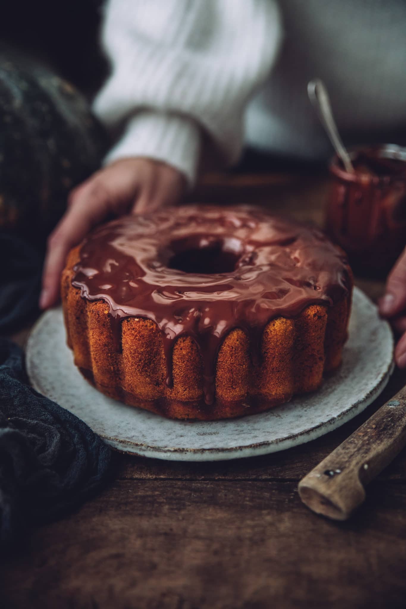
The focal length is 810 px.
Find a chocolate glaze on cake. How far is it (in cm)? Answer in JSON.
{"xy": [208, 274], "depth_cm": 66.1}
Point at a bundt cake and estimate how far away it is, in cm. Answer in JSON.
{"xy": [205, 310], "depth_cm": 56.6}
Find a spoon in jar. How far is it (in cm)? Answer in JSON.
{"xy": [328, 120], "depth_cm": 79.5}
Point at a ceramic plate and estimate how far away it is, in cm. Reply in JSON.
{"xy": [230, 432], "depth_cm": 57.1}
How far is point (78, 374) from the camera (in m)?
0.642
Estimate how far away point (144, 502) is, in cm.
53.5
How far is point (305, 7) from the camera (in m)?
0.962
